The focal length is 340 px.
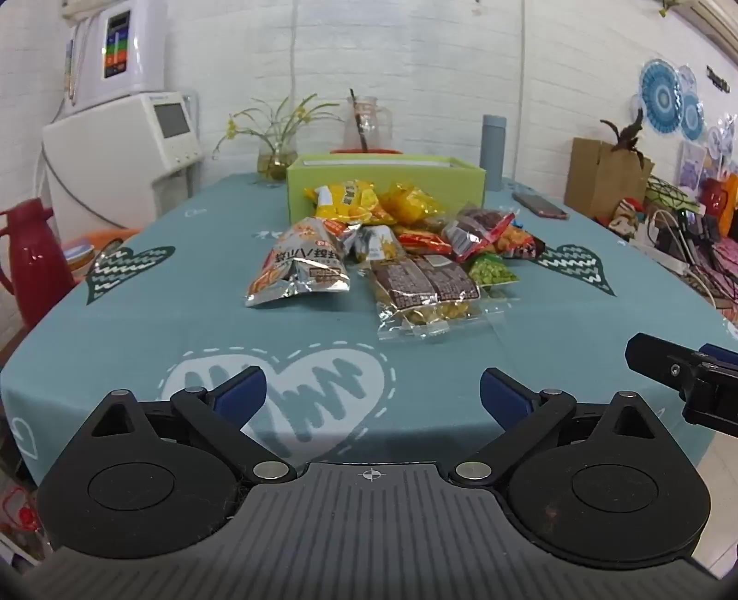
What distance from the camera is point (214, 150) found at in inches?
34.45

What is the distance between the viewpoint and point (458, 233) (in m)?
0.352

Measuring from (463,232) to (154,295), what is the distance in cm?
33.4

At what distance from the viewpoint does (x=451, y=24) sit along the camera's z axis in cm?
75.1

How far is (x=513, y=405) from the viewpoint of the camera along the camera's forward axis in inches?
4.19

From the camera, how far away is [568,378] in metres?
0.223

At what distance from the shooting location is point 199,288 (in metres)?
0.328

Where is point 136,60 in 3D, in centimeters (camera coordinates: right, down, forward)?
(-58.1, -55.8, 53.9)

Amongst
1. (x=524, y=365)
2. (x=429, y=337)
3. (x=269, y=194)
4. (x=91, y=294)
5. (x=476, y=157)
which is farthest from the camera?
(x=476, y=157)

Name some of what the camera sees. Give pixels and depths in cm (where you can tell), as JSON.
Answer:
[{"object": "red flask", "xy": [30, 263]}, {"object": "flower vase", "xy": [275, 162], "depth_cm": 78.7}, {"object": "silver packet", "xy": [300, 268], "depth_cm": 29.3}, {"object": "green pea packet", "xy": [491, 270], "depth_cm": 32.4}, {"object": "teal tablecloth", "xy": [185, 319], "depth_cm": 27.7}, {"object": "brown label", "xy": [422, 286], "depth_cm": 27.8}]

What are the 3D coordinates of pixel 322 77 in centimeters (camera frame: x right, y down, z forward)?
(-14.8, -58.5, 81.2)

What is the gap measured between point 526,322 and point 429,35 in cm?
88.6

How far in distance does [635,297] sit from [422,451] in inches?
13.34

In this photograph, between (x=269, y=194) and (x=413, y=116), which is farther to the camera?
(x=413, y=116)

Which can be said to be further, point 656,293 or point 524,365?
point 656,293

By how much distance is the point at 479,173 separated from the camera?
0.459 metres

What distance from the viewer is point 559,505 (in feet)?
0.152

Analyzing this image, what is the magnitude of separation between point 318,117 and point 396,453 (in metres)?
0.900
